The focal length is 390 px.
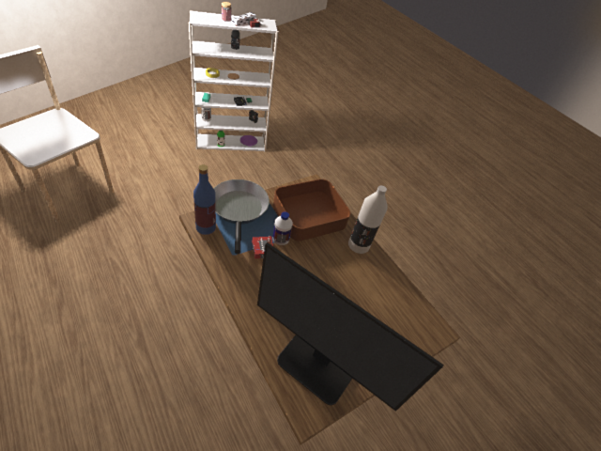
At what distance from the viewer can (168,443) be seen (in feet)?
5.698

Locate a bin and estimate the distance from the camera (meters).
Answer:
[312,209], 1.662 meters

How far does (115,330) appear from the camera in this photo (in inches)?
80.34

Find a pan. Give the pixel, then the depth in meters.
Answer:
(239,204), 1.614 meters

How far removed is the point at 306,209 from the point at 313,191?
11.8 centimetres

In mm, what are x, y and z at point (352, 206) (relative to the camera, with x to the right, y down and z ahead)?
(394, -146, 2944)

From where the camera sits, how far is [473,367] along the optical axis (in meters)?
2.208

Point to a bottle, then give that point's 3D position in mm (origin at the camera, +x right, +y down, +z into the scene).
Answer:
[205, 203], at (-334, -77, 1363)

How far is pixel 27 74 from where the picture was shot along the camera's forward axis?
2206 millimetres

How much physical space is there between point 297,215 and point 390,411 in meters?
1.147

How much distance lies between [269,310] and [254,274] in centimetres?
22.6

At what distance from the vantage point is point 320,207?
167.7 cm

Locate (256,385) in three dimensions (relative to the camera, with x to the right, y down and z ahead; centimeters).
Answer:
(-22.0, 80.8, 196.2)

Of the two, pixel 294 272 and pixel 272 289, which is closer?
pixel 294 272

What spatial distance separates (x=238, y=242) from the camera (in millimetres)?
1399

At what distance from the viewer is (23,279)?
2152 millimetres

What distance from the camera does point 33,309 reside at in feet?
6.720

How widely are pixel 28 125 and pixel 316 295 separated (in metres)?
2.253

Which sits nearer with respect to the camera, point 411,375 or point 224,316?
point 411,375

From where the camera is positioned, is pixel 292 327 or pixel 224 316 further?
pixel 224 316
